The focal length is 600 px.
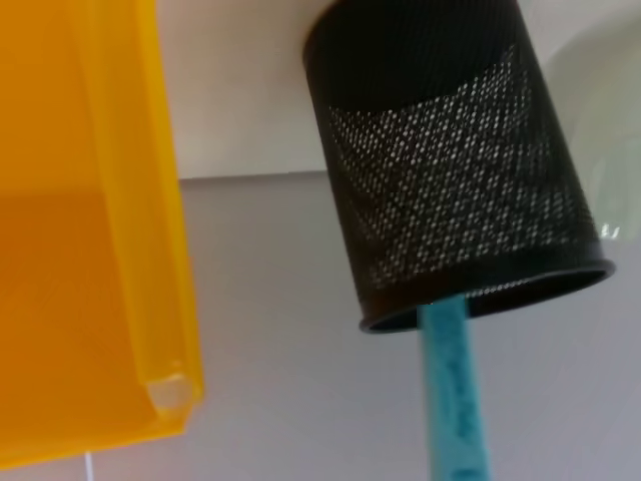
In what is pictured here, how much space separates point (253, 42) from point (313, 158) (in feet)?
0.350

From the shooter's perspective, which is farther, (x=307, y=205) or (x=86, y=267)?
(x=307, y=205)

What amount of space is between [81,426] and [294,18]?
0.179m

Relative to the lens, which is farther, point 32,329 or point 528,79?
point 32,329

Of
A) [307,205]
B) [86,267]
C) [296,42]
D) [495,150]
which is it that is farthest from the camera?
[307,205]

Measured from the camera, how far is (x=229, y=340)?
28.9cm

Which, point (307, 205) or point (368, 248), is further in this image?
point (307, 205)

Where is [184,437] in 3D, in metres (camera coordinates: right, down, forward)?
(-0.063, 0.086, 0.270)

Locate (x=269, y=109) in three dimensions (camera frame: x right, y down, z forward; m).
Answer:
(-0.024, -0.056, 0.257)

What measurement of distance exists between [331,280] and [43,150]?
145 mm

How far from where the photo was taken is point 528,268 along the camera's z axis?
15.9cm

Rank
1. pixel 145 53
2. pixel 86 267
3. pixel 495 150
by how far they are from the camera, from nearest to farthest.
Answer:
pixel 145 53 → pixel 495 150 → pixel 86 267

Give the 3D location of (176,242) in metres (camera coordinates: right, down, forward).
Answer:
(-0.024, 0.000, 0.097)

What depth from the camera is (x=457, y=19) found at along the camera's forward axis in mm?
185

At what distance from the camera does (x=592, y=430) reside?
328 mm

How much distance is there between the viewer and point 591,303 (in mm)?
355

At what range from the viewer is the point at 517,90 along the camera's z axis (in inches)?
7.13

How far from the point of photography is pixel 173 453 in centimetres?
26.7

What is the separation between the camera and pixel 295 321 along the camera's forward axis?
30.1 centimetres

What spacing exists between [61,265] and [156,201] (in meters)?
0.194

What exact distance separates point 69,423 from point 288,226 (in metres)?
0.136

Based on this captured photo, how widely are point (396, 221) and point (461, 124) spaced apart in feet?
0.112

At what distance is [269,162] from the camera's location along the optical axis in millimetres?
307
